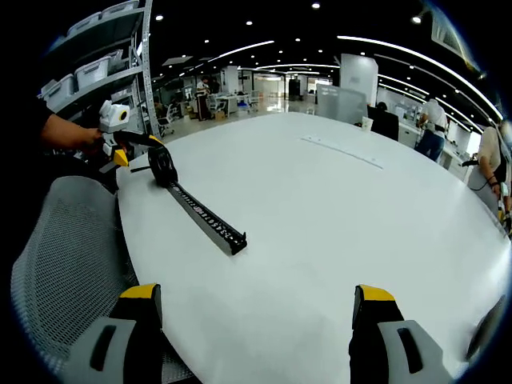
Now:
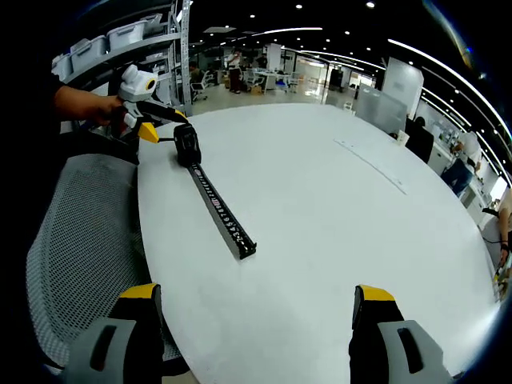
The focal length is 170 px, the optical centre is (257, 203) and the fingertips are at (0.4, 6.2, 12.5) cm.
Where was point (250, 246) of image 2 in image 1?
[239, 239]
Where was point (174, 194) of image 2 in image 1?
[156, 211]
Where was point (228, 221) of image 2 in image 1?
[213, 222]
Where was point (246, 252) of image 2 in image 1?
[237, 245]
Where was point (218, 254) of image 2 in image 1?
[208, 255]
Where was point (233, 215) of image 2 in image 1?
[217, 216]
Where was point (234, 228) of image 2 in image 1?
[220, 227]
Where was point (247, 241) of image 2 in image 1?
[236, 234]
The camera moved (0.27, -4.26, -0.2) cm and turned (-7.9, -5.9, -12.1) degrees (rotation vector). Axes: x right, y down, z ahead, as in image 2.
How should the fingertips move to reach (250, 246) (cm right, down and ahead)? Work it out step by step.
Match in image 1: (239, 239)
Lens distortion: small
Corrected for the turn = (239, 239) rotated by (7.9, 5.9, 12.1) degrees = (252, 212)
Shift in y = 212 - 246 = -34 px
Pixels from centre = 212 - 203 = 9 px
Depth = (focal length * move down - pixels from centre * move ahead) / shift = (170 * (-4.26) - 9 * (-0.2)) / (-34) = (-724.2 - (-1.8)) / (-34) = -722.4 / (-34) = 21.2 cm
Right of the camera ~ -1.0 cm
Down from the camera ~ 5.5 cm
Offset = (right, down, depth) - fingertips = (-1.0, 5.5, 21.2) - (0.4, 6.2, 12.5) = (-1.4, -0.7, 8.7) cm
Between the fingers? no
